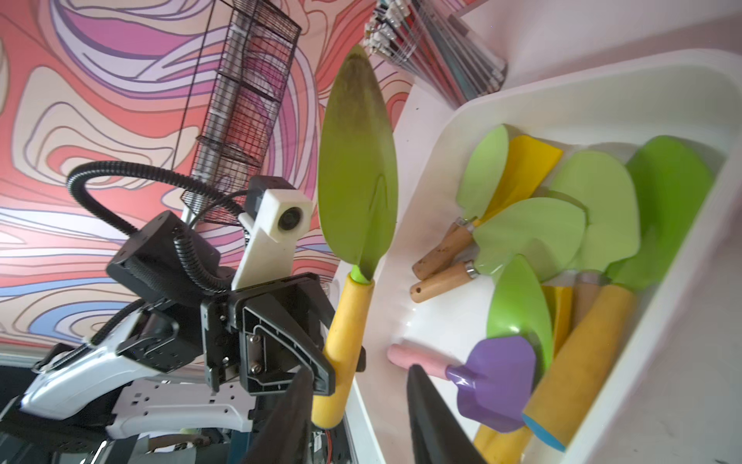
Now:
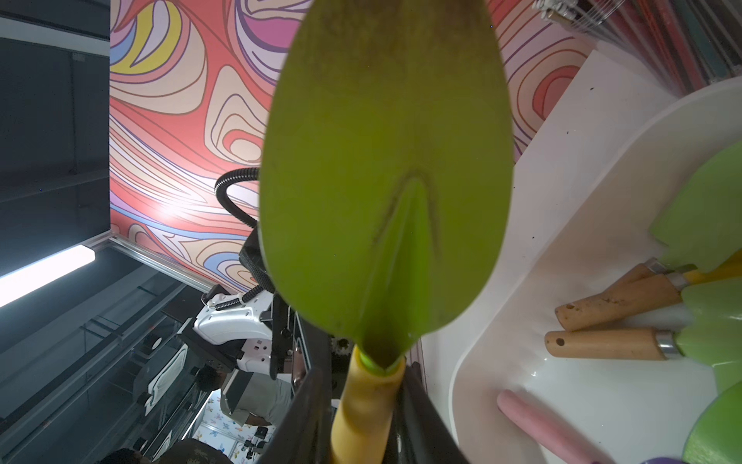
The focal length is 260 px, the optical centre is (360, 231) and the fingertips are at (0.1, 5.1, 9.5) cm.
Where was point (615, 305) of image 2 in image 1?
[443, 252]
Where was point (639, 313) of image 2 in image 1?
[455, 255]
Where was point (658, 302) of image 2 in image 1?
[463, 244]
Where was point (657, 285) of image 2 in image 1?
[461, 233]
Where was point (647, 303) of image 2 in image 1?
[458, 246]
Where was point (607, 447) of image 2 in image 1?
[453, 353]
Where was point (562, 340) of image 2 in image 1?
[419, 288]
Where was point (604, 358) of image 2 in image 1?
[443, 292]
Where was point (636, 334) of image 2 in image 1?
[456, 268]
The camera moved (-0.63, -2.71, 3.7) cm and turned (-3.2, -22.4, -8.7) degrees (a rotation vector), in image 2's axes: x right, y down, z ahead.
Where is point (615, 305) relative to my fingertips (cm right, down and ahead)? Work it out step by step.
In image 1: (443, 252)
Lens distortion: small
Without the rotation = (443, 252) rotated by (3.2, 22.4, 8.7) degrees = (573, 265)
Parallax in x = 573 - 615 = -42 px
Pixels from centre = 573 - 360 = 213 px
Depth = (focal length × move right - pixels from centre × move ahead) / parallax = (260 × (-0.63) - 213 × 3.7) / (-42) = (-163.8 - 788.1) / (-42) = -951.9 / (-42) = 22.7 cm
Right of the camera ≈ 22.4 cm
Down from the camera ≈ 6.0 cm
Offset = (right, down, depth) - fingertips = (22.4, 6.0, 22.7) - (0.1, 5.1, 9.5) = (22.3, 0.9, 13.2) cm
Between the fingers? no
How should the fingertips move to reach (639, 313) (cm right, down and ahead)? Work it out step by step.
In image 1: (455, 255)
Lens distortion: small
Without the rotation = (455, 255) rotated by (3.2, 22.4, 8.7) degrees = (591, 272)
Parallax in x = 591 - 639 = -48 px
Pixels from centre = 591 - 360 = 231 px
Depth = (focal length × move right - pixels from centre × move ahead) / parallax = (260 × (-0.63) - 231 × 3.7) / (-48) = (-163.8 - 854.7) / (-48) = -1018.5 / (-48) = 21.2 cm
Right of the camera ≈ 22.8 cm
Down from the camera ≈ 6.2 cm
Offset = (right, down, depth) - fingertips = (22.8, 6.2, 21.2) - (0.1, 5.1, 9.5) = (22.7, 1.1, 11.7) cm
Between the fingers? no
